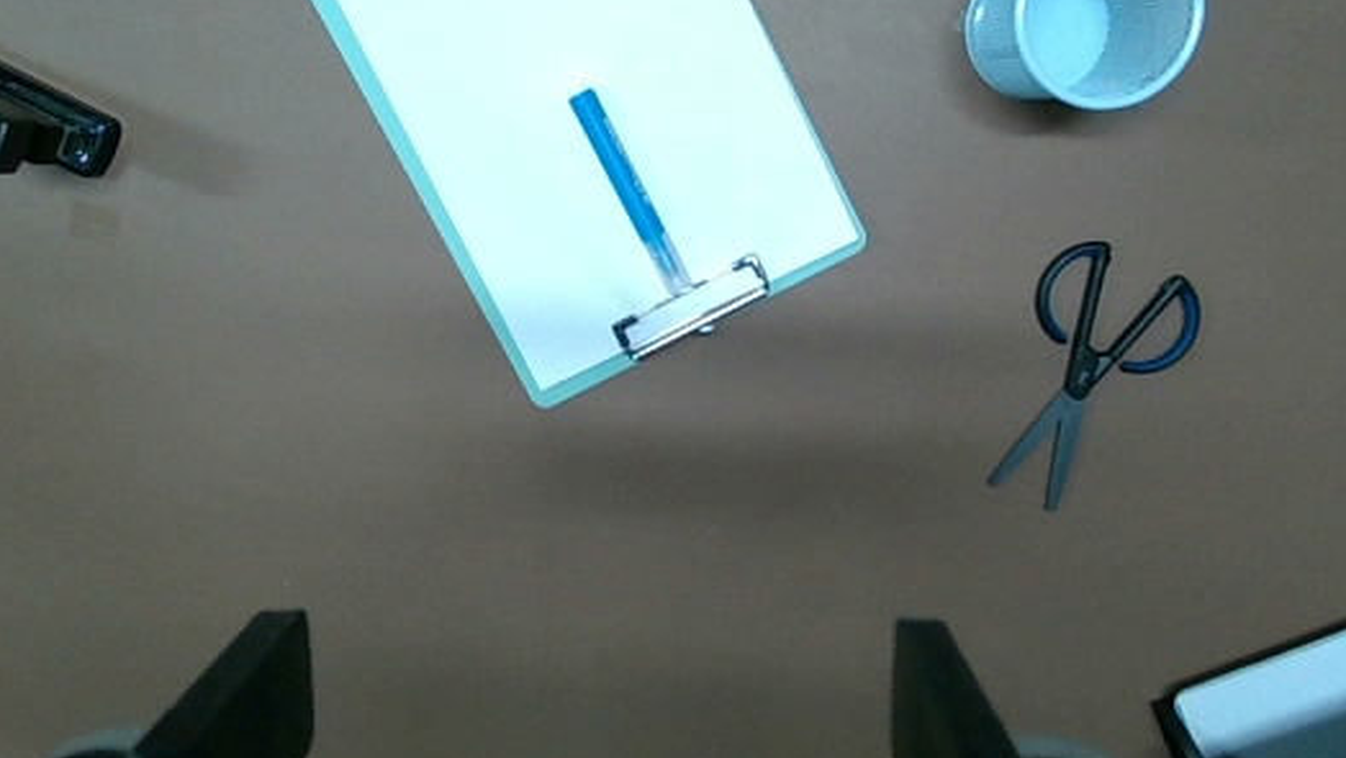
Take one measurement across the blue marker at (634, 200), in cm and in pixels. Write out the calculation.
Physical size ~ 12.9 cm
Endpoints: (580, 93), (682, 292)
Size in the image = sqrt((682 - 580)**2 + (292 - 93)**2) = 224 px
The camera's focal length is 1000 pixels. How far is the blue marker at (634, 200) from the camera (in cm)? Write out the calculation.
Depth = focal length * physical size / size in the image = 1000 * 12.9 / 224 = 57.6 cm
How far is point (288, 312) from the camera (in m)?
0.598
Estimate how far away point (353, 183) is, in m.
0.585
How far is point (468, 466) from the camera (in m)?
0.609
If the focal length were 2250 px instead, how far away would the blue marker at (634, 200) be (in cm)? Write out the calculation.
Depth = focal length * physical size / size in the image = 2250 * 12.9 / 224 = 129.6 cm
